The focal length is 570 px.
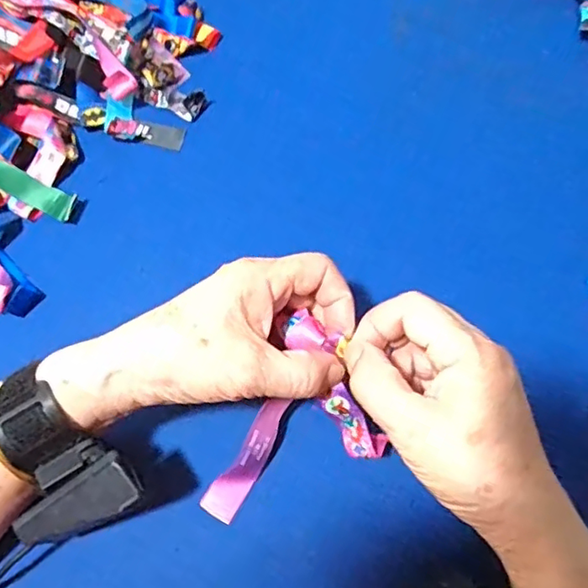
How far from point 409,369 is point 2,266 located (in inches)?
11.02

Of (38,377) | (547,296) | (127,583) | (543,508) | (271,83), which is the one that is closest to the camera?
(543,508)

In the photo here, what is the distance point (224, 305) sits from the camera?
292 millimetres

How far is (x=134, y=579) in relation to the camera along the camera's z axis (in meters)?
0.331

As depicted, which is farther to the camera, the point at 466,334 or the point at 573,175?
the point at 573,175

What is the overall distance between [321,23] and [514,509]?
0.423 meters

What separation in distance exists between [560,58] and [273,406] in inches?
15.33

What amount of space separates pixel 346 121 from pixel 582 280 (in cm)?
22.1

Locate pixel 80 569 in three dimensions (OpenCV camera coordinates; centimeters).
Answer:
(-12.3, 15.9, 33.1)

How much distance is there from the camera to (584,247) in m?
0.425

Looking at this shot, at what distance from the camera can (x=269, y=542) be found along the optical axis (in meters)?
0.342

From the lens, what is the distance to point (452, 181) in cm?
46.7

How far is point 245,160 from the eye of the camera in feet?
1.479

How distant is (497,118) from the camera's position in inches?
18.93

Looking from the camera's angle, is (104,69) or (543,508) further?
(104,69)

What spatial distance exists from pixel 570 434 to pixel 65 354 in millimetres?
321

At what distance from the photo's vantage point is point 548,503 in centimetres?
26.6

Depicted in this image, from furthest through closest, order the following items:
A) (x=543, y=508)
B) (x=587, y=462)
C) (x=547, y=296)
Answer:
(x=547, y=296) → (x=587, y=462) → (x=543, y=508)

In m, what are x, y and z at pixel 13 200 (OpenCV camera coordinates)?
(-0.199, -0.067, 0.407)

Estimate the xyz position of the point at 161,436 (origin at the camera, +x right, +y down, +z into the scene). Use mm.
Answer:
(-82, 89, 357)

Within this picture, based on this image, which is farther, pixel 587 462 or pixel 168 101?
pixel 168 101

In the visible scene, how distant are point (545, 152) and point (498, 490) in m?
0.305

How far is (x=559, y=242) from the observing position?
1.420 ft
